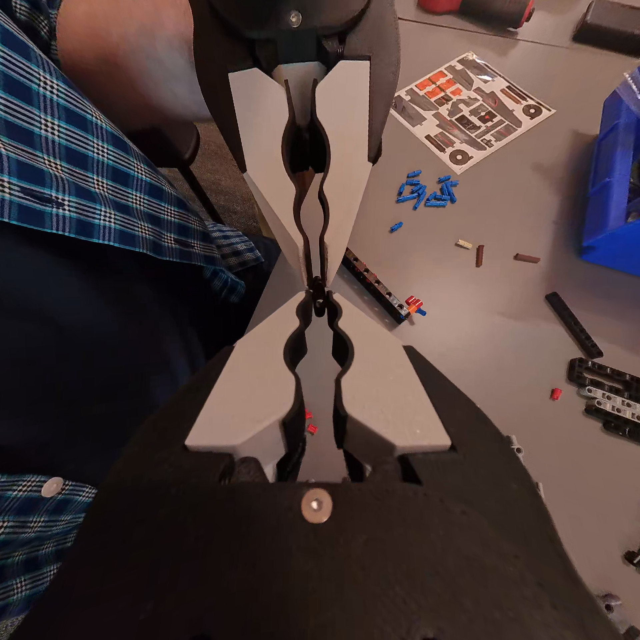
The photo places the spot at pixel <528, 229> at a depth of 29.7 centimeters.
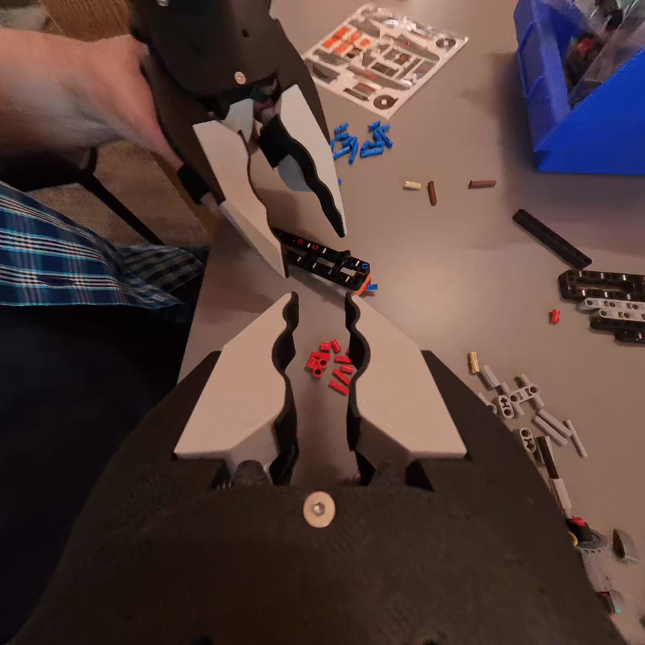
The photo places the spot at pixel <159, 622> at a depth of 3.8 centimeters.
